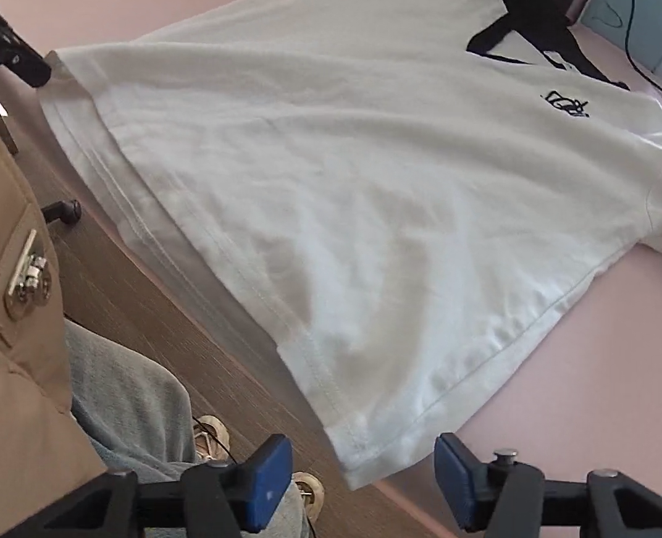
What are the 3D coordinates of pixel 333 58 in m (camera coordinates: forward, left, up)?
(0.304, 0.001, 0.151)

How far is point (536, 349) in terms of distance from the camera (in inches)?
8.54

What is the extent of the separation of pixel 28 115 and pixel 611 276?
418 millimetres

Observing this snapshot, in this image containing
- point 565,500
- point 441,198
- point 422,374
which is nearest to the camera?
point 565,500

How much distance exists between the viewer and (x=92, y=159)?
0.808 feet

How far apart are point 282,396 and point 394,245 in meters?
0.093

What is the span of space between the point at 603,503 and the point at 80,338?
348 mm

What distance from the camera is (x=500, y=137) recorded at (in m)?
0.286

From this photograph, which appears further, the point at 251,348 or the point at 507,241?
the point at 507,241

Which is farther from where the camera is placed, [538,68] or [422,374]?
[538,68]

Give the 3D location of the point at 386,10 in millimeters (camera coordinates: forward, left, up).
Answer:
(350, -43, 226)

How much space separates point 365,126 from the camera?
0.275m

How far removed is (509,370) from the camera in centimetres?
20.0

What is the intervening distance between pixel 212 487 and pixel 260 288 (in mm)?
136

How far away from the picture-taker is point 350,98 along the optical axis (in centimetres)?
28.6

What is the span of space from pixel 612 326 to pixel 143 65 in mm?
350

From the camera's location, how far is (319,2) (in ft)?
1.137

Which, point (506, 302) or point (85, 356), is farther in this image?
point (85, 356)

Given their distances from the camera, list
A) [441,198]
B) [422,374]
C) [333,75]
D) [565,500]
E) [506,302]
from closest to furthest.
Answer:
1. [565,500]
2. [422,374]
3. [506,302]
4. [441,198]
5. [333,75]

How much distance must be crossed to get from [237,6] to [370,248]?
0.843 feet

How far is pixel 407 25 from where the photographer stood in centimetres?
34.2

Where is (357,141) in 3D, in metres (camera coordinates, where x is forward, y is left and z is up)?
(0.268, -0.015, 0.077)

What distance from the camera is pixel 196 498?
7.5 centimetres
